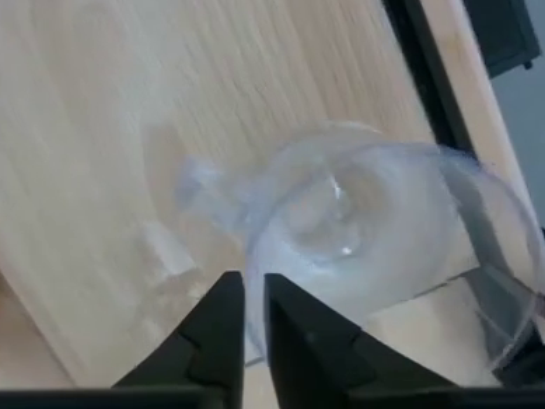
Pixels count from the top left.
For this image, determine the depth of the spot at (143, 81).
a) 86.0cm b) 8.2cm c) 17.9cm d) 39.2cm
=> c)
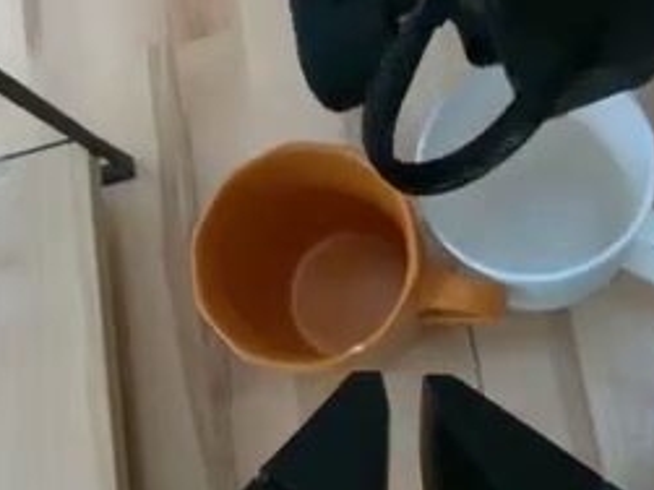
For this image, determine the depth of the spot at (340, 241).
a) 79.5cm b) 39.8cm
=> b)
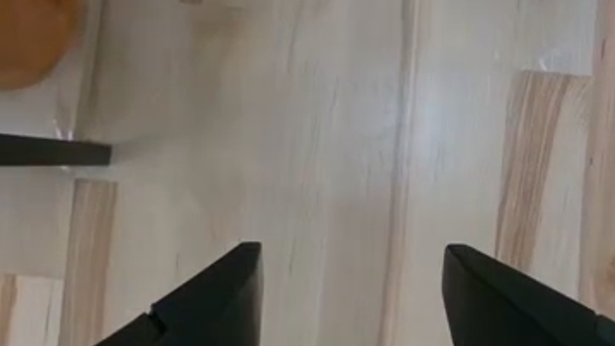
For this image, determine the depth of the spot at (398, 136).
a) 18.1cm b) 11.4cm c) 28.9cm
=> c)
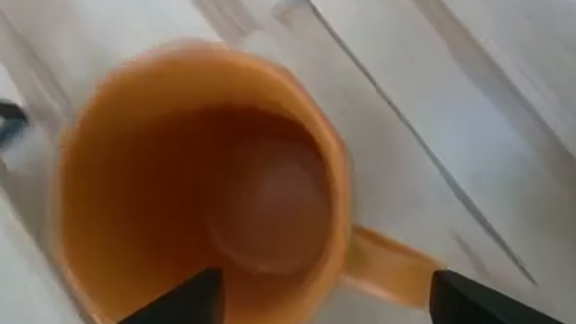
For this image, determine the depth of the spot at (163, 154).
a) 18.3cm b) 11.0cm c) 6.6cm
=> a)
